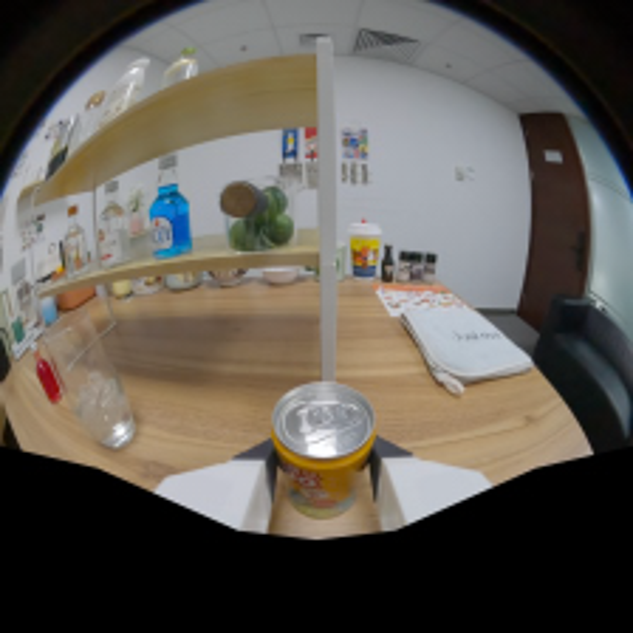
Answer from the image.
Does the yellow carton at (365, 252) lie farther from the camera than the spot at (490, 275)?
Nope.
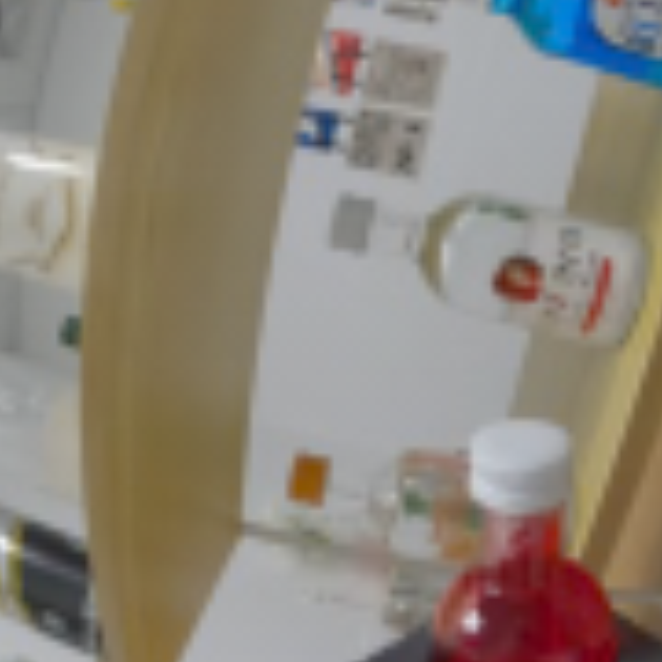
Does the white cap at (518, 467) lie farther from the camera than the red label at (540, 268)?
Nope.
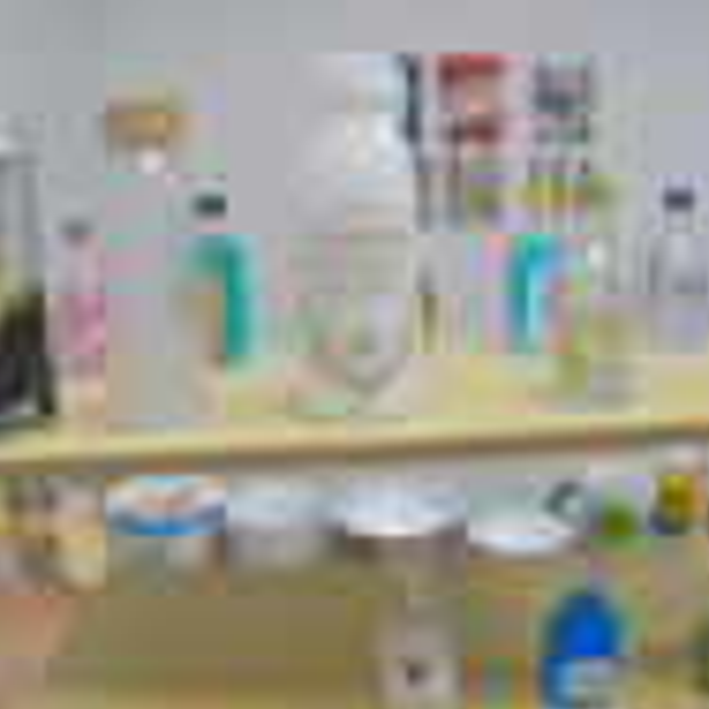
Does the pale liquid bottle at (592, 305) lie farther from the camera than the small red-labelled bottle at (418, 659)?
Nope.
